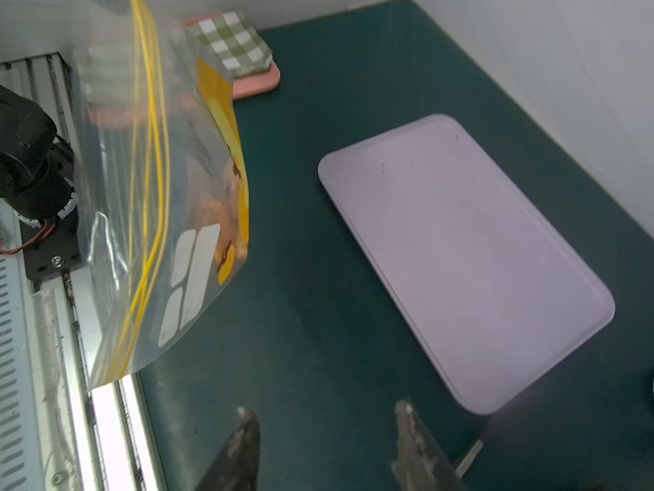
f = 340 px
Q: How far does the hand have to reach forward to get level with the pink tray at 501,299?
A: Roughly 310 mm.
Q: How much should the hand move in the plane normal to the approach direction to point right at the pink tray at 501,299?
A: It's 227 mm right and 179 mm down.
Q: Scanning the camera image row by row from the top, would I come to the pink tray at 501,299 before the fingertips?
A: Yes.
